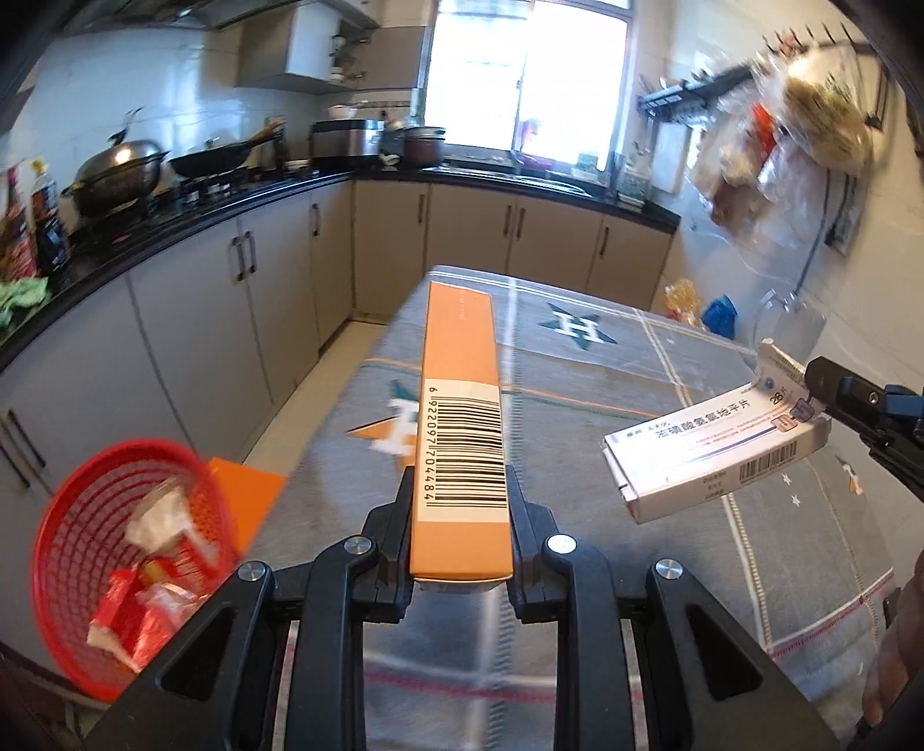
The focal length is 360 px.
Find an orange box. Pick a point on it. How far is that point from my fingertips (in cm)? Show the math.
Where the fingertips would meet: at (459, 476), depth ≈ 13.1 cm
Orange box: at (460, 528), depth ≈ 7.9 cm
Forward = object depth - fingertip depth = 7.9 - 13.1 = -5.2 cm
Right of the fingertips ≈ 0.0 cm
Down from the fingertips ≈ -0.1 cm
Total distance = √(forward² + right² + down²) = √((-5.2)² + 0.0² + (-0.1)²) = 5.2 cm
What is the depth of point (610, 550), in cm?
19.7
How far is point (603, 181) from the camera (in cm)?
159.5
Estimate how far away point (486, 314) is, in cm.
12.5
